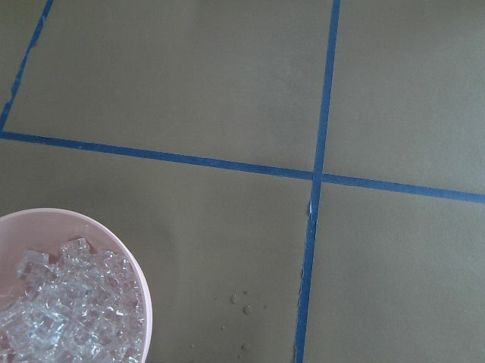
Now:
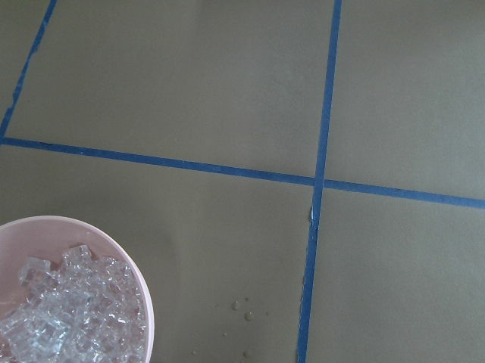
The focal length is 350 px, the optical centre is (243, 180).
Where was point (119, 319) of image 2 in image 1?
[117, 312]
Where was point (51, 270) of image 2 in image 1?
[50, 263]
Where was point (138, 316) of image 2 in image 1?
[136, 309]
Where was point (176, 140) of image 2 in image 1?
[174, 134]
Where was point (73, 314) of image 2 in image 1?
[72, 307]
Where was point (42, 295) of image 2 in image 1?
[40, 288]
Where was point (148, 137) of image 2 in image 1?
[147, 131]
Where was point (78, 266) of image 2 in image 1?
[76, 259]
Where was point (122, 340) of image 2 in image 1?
[120, 333]
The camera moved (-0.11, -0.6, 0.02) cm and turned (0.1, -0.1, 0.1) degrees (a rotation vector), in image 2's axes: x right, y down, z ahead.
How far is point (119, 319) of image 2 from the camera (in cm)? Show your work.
Same point in image 1: (117, 312)
Lens distortion: small
With the camera's turn undone = (117, 312) rotated by (-0.1, 0.1, -0.1) degrees = (118, 313)
Shift in y = 313 - 319 = -6 px, too small to triangulate
Estimated depth ≈ 33.7 cm
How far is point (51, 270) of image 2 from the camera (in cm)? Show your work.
Same point in image 1: (50, 263)
Lens distortion: small
With the camera's turn undone = (50, 263) rotated by (-0.1, 0.1, -0.1) degrees = (51, 264)
Shift in y = 264 - 270 = -6 px, too small to triangulate
Estimated depth ≈ 36.4 cm
